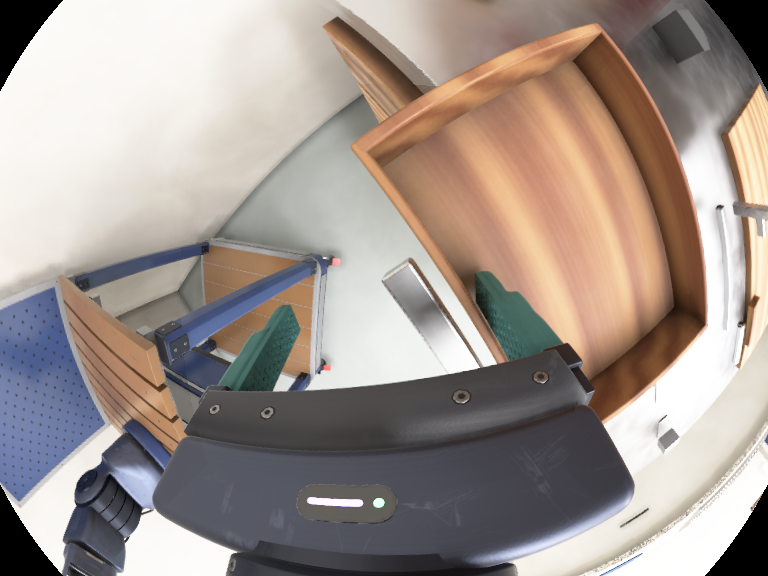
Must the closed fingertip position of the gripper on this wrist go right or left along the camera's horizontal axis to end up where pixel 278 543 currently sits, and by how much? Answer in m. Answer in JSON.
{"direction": "left", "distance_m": 0.018}

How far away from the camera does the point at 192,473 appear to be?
0.131ft

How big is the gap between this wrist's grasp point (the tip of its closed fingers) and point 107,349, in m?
0.555

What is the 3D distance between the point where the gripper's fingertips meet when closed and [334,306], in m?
0.979

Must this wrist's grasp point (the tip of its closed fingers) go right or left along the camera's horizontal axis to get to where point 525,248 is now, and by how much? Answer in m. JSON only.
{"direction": "right", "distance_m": 0.090}

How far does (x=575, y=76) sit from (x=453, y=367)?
0.710 feet

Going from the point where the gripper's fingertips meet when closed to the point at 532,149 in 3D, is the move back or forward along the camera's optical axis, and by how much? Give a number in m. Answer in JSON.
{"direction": "back", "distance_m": 0.025}

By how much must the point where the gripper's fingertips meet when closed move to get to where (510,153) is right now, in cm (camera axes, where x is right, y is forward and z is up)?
(7.8, -2.2, 9.1)

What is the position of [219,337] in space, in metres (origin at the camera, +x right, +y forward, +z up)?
(-0.802, 1.077, -0.241)

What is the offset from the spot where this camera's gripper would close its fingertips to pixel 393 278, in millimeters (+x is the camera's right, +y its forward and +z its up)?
(6, -28, 14)

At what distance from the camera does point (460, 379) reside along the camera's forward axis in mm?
60

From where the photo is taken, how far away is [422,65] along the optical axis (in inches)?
5.29

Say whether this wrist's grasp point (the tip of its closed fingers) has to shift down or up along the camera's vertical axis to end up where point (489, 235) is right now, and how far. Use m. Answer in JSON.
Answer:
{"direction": "up", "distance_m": 0.041}

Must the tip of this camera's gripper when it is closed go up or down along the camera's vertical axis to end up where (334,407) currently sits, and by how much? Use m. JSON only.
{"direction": "down", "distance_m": 0.021}

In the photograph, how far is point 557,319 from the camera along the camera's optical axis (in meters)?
0.154

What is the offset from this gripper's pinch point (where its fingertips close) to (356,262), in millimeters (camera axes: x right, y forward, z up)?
(-109, 883, 111)

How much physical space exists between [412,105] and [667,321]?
0.860ft

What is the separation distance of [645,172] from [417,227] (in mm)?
185

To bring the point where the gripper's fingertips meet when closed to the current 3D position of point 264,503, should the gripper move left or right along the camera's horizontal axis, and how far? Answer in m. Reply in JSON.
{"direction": "left", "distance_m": 0.023}

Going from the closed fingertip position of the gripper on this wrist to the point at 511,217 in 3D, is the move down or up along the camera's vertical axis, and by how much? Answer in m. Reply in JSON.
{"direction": "up", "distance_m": 0.052}
